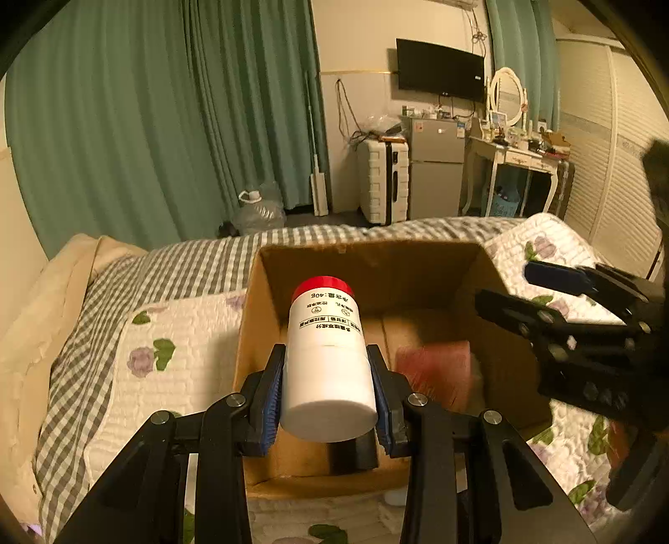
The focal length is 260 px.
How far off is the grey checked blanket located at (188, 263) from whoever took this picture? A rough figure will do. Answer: 393 mm.
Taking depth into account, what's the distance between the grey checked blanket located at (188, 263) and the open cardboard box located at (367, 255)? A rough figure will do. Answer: 316 mm.
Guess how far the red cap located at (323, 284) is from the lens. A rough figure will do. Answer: 126 mm.
